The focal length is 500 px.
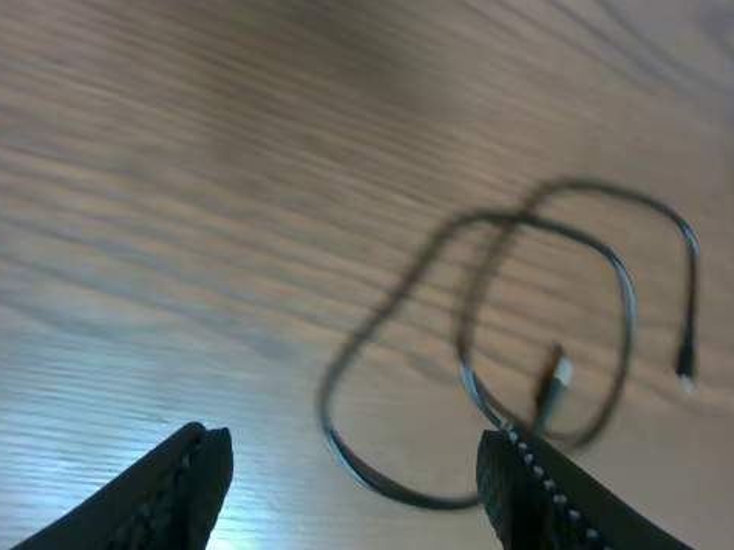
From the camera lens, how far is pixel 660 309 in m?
0.32

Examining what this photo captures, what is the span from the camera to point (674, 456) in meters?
0.34

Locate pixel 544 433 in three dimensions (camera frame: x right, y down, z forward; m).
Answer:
(0.105, 0.094, 0.299)

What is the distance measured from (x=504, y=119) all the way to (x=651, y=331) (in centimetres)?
16.9

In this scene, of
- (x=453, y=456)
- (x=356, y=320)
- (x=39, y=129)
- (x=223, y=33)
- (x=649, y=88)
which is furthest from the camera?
(x=649, y=88)

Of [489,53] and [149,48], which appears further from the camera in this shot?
[489,53]

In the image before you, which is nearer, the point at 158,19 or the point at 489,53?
the point at 158,19

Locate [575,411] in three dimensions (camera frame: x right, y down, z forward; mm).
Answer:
(127, 83, 307)

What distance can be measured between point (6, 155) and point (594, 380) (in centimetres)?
32.5

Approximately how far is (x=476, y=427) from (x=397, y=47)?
207 mm

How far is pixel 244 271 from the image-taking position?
23.2 centimetres

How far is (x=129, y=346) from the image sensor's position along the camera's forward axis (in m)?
0.22

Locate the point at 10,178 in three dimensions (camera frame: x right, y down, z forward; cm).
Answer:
(-14.3, -3.9, 19.7)

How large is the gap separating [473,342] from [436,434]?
54mm

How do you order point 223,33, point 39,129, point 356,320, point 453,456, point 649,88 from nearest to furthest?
point 39,129 < point 223,33 < point 356,320 < point 453,456 < point 649,88

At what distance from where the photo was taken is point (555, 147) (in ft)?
0.94

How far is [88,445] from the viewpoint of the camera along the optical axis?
8.45 inches

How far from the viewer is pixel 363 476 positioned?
0.856 feet

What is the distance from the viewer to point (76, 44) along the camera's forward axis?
20.1 centimetres

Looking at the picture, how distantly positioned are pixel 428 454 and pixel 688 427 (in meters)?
0.20

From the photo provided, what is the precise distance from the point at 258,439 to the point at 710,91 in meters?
0.35

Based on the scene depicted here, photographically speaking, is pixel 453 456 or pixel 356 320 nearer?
pixel 356 320

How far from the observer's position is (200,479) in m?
0.09
